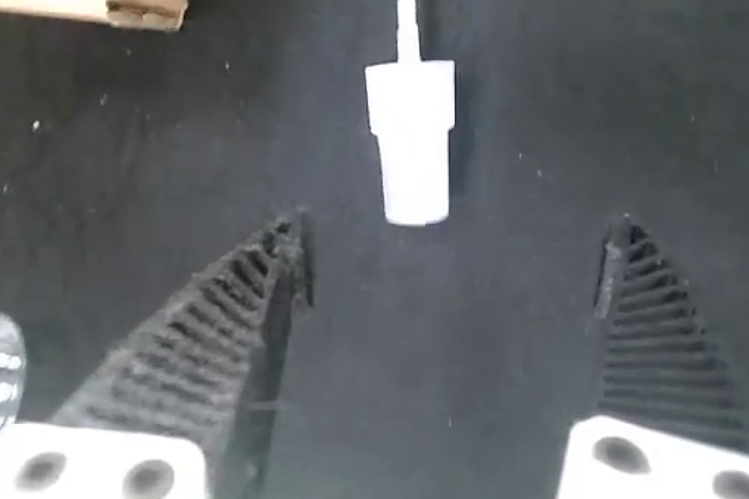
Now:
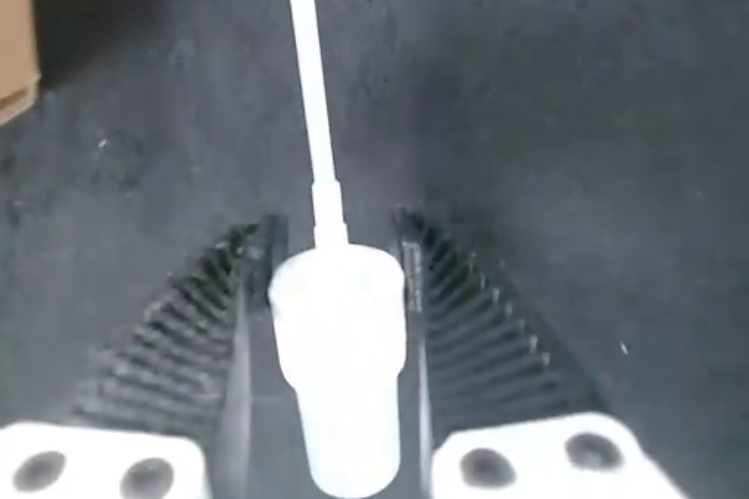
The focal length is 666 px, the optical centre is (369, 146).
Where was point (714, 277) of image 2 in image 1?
[715, 188]
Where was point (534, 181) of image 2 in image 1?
[567, 102]
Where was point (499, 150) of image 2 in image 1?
[539, 75]
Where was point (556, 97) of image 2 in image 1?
[584, 32]
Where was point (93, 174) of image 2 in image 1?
[211, 90]
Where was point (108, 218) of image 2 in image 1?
[218, 129]
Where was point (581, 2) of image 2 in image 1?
out of view
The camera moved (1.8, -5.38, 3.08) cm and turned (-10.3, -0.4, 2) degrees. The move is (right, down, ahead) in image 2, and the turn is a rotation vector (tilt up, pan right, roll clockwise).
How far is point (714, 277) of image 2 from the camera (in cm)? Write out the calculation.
Match in image 1: (715, 188)
Lens distortion: small
Without the rotation = (715, 188) rotated by (10.3, 0.4, -2) degrees = (722, 55)
Disparity in y = 55 − 277 = -222 px
Pixels from centre = 55 − 146 = -91 px
Depth = (focal length × move down − pixels from centre × move ahead) / disparity = (666 × (-5.38) − (-91) × 3.08) / (-222) = (-3583.08 − (-280.28)) / (-222) = -3302.8 / (-222) = 14.9 cm
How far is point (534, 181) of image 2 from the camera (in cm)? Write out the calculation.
Match in image 1: (567, 102)
Lens distortion: small
Without the rotation = (567, 102) rotated by (10.3, 0.4, -2) degrees = (574, -29)
Disparity in y = -29 − 181 = -210 px
Pixels from centre = -29 − 146 = -175 px
Depth = (focal length × move down − pixels from centre × move ahead) / disparity = (666 × (-5.38) − (-175) × 3.08) / (-210) = (-3583.08 − (-539)) / (-210) = -3044.08 / (-210) = 14.5 cm
